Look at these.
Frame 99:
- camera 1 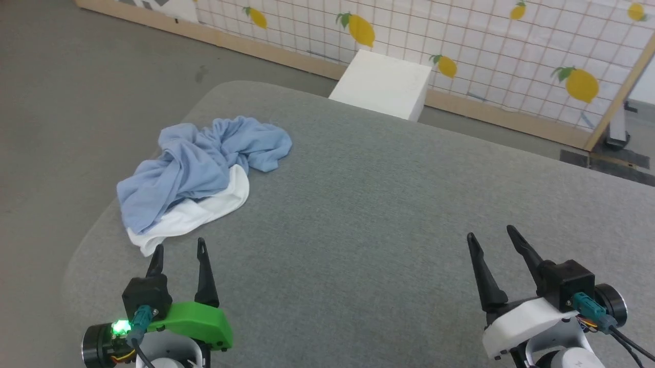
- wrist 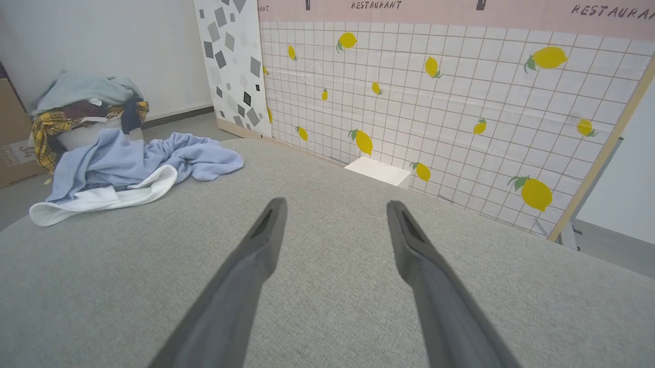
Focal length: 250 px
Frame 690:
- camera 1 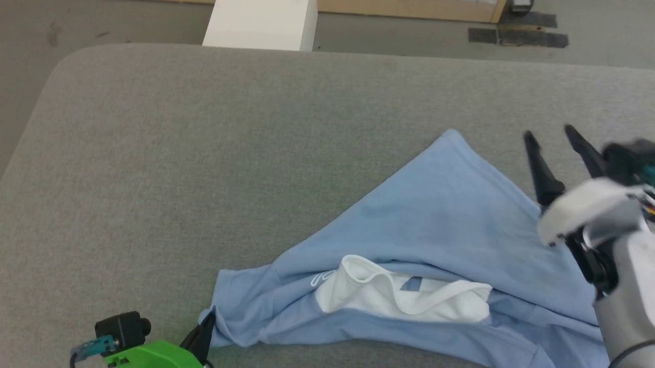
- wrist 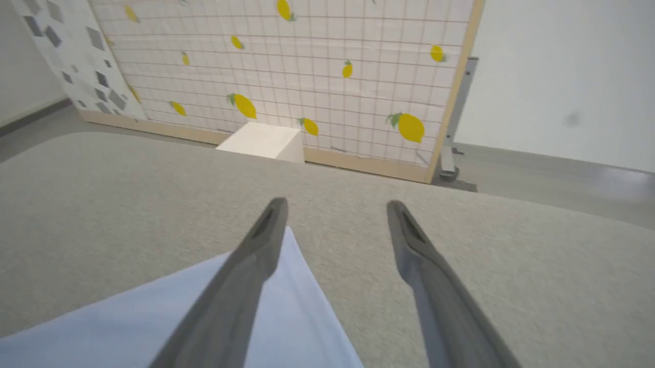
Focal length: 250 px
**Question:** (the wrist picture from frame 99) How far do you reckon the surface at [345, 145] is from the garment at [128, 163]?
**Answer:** That's roughly 82.7cm.

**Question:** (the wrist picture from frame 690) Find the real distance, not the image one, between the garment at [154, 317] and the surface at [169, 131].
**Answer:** About 119.2cm.

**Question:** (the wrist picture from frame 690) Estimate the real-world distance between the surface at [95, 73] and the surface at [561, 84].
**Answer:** About 177.9cm.

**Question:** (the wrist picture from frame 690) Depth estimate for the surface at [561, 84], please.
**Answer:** 72.1cm or so.

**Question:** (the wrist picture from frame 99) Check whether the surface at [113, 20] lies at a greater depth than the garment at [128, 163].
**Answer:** yes

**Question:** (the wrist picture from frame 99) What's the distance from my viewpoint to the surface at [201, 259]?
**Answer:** The camera is 28.7cm from the surface at [201, 259].

